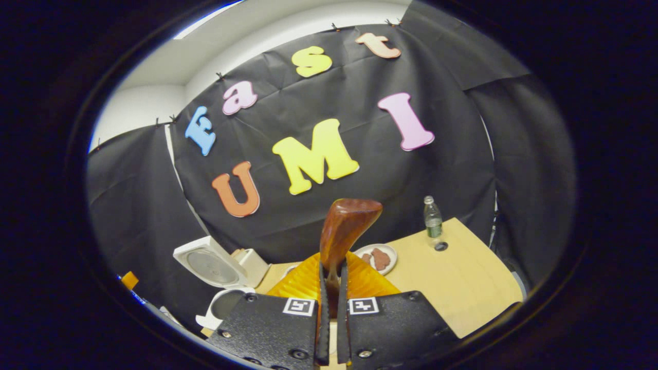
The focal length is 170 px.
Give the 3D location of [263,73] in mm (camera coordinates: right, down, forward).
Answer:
(-406, -788, 699)

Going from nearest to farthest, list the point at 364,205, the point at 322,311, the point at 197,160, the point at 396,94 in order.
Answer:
the point at 322,311, the point at 364,205, the point at 396,94, the point at 197,160

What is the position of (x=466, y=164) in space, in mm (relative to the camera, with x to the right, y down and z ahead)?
(717, -142, 646)

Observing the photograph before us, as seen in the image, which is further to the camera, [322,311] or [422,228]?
[422,228]

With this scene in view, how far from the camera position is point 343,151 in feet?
2.486

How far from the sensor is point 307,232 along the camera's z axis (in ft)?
2.729

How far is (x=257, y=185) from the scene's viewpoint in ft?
2.716

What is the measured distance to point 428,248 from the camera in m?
0.521

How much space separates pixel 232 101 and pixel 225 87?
18.2 centimetres

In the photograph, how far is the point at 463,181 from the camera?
2.193 ft

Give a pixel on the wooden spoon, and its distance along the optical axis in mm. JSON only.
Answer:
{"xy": [343, 234], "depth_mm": 98}

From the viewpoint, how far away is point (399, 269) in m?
0.496

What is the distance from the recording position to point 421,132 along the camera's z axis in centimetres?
66.1

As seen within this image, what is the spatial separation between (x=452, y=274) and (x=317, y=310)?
21.06 inches

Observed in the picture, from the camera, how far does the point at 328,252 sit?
107 millimetres

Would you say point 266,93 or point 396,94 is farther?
point 266,93

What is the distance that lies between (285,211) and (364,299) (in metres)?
0.813

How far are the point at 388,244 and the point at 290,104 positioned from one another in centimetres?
91.0
